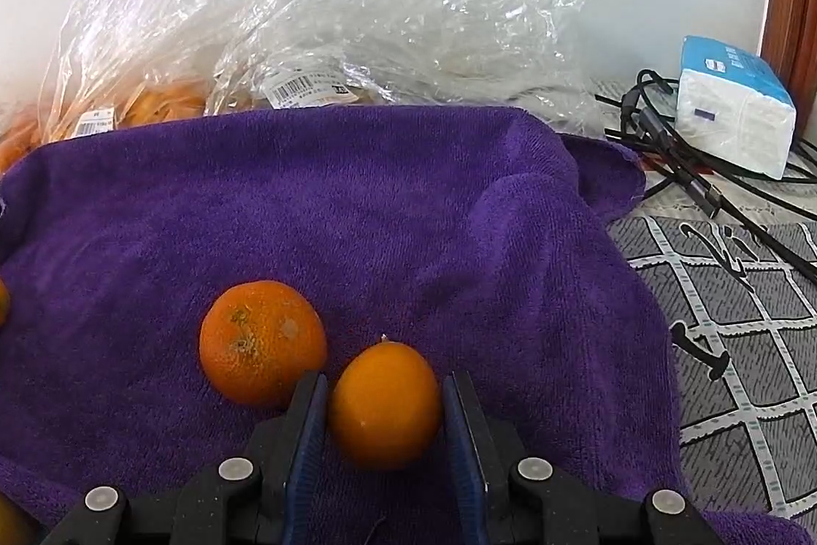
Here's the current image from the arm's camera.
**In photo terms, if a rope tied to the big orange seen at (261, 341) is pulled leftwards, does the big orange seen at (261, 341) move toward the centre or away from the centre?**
away from the centre

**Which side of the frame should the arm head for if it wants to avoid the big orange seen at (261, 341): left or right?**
right

